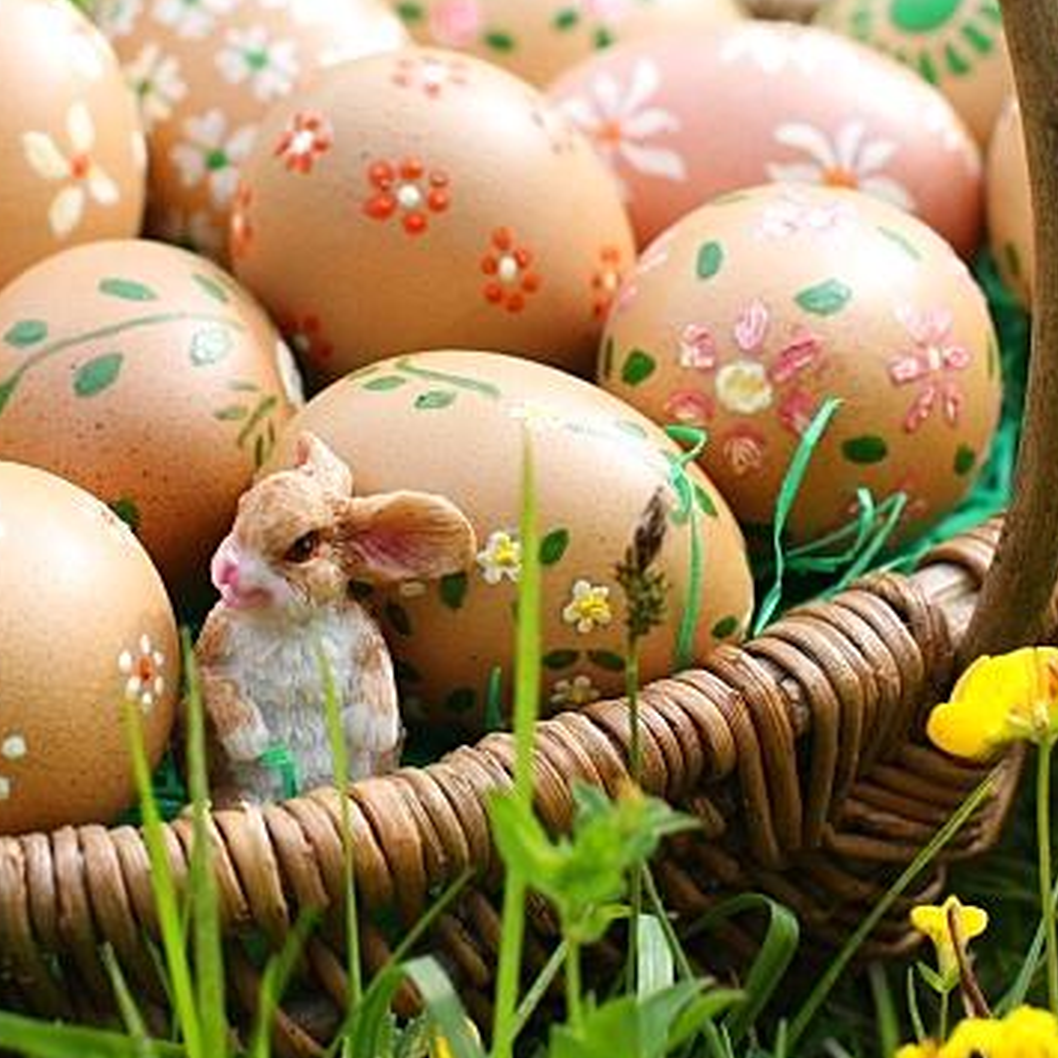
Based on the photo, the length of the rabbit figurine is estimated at 1.5 inches.
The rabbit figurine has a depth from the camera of 18.1 inches.
